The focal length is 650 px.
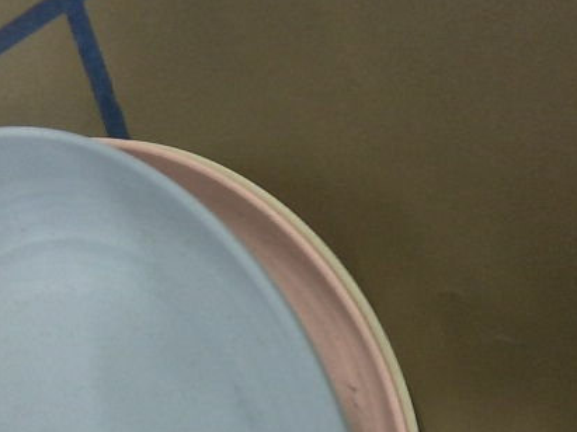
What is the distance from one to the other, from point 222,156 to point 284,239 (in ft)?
0.168

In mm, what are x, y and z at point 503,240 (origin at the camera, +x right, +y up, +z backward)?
(69, -8, -206)

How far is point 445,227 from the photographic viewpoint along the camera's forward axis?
213 millimetres

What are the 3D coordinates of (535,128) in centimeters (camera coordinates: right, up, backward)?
(7.7, 2.7, -20.0)

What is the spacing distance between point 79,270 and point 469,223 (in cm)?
12.6

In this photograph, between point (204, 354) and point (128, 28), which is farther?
point (128, 28)

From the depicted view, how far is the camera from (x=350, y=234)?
0.741ft

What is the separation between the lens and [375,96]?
0.220 m

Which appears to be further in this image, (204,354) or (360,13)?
(360,13)

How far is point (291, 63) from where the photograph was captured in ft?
0.757

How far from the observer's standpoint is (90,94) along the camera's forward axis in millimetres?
268

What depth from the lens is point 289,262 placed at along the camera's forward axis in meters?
0.209

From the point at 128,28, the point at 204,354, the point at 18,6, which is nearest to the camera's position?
the point at 204,354

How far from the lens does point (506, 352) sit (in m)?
0.208

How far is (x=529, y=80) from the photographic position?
0.656 feet

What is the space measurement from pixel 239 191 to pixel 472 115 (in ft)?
0.260

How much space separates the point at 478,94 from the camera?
0.206 meters

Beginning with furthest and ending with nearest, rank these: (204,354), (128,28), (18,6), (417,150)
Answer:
1. (18,6)
2. (128,28)
3. (417,150)
4. (204,354)

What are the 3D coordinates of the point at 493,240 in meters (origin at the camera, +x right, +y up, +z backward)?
(0.067, -0.008, -0.208)

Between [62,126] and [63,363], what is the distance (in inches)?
4.37

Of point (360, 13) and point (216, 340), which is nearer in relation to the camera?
point (216, 340)

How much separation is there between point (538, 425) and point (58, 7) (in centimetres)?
24.3

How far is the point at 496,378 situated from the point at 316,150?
0.098 meters
